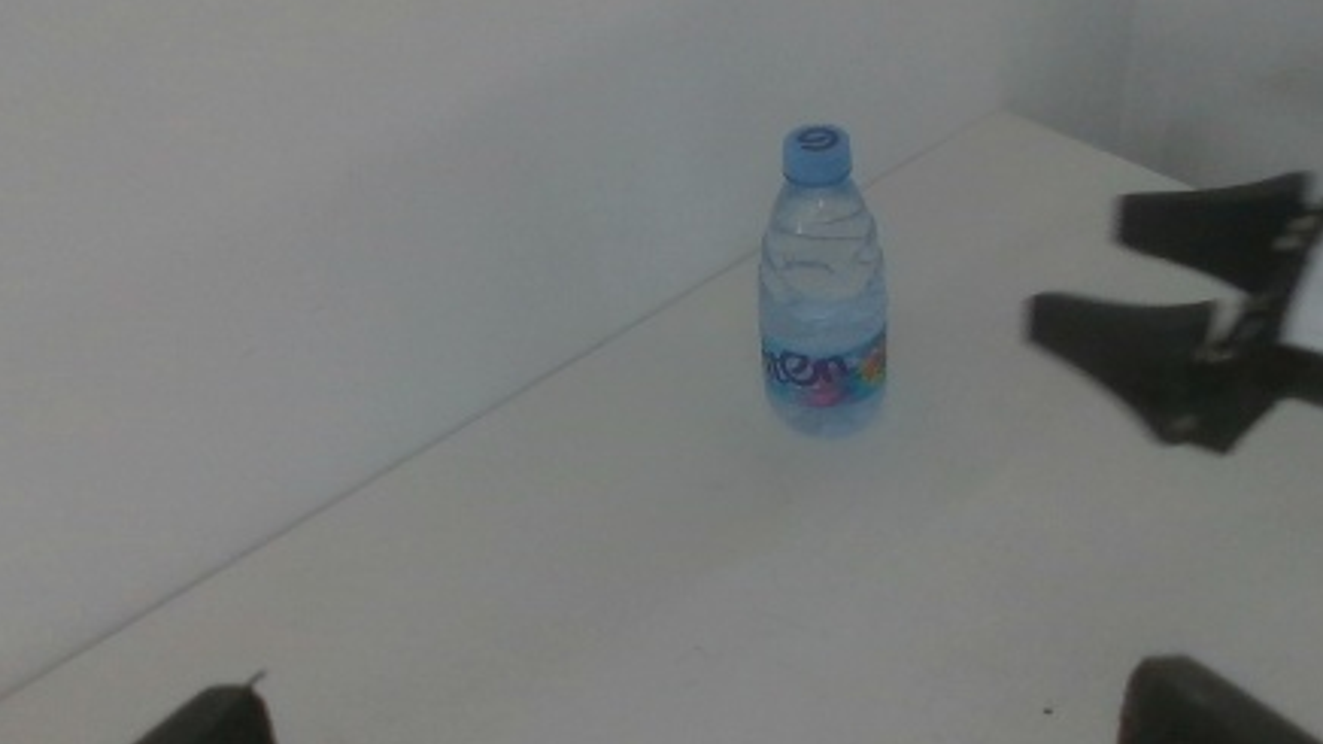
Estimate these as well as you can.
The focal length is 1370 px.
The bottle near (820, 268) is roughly 6.1 cm across.
